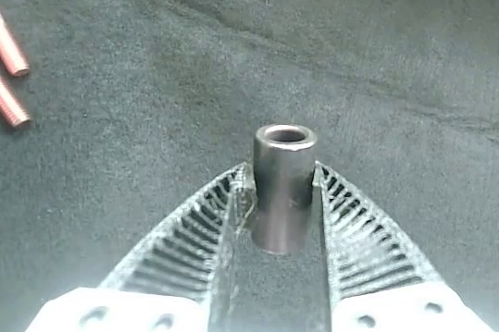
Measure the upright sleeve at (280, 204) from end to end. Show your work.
Real span ≈ 3.9 cm
Edges: (277, 253), (286, 125)
Span in pixels = √((286 − 277)² + (253 − 125)²) = 128 px
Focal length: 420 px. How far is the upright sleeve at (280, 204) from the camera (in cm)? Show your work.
Distance = focal length × real span / span in pixels = 420 × 3.9 / 128 = 12.8 cm
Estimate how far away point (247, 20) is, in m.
0.264
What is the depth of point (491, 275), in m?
0.242
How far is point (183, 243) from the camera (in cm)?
9.1
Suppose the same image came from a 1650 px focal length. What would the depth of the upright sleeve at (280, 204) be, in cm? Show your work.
Distance = focal length × real span / span in pixels = 1650 × 3.9 / 128 = 50.3 cm
